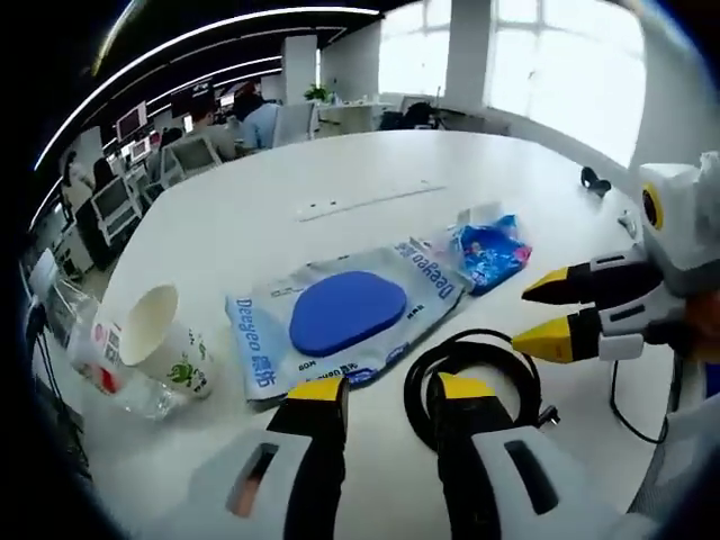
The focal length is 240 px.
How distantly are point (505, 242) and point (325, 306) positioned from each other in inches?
9.56

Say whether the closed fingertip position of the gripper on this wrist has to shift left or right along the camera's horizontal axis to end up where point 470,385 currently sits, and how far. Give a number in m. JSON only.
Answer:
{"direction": "right", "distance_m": 0.040}

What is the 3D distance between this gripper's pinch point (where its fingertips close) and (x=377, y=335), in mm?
77

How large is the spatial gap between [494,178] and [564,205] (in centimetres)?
20.4

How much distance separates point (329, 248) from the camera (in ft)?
0.96

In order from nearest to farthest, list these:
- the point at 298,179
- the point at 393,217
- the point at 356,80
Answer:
the point at 393,217
the point at 298,179
the point at 356,80

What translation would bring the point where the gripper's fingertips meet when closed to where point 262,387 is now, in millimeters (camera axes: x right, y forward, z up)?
(-89, 26, -32)

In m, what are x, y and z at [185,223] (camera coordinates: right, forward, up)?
(-0.410, 0.356, 0.113)

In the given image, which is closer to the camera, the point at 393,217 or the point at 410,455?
the point at 410,455

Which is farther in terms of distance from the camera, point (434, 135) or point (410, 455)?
point (434, 135)

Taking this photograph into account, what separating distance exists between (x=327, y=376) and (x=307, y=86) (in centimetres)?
575.4

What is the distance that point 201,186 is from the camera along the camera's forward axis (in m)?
0.50

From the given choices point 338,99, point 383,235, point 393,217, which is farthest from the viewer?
point 338,99

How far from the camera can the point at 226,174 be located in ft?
1.79

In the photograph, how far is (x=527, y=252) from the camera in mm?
283

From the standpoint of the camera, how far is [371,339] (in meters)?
0.20

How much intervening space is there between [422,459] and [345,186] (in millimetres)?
439

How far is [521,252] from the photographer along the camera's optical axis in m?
0.28

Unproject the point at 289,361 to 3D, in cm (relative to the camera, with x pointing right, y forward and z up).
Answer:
(-7.6, 17.4, -6.8)

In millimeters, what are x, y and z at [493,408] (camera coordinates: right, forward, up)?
(40, 72, -48)

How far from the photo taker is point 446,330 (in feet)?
0.70

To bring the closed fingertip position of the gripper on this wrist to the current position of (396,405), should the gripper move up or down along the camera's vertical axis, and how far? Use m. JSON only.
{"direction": "down", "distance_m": 0.046}

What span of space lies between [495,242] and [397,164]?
13.91 inches

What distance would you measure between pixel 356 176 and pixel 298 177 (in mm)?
131

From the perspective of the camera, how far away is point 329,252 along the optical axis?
0.29 metres

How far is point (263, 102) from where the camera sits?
4.356 feet

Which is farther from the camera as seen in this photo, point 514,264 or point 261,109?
point 261,109
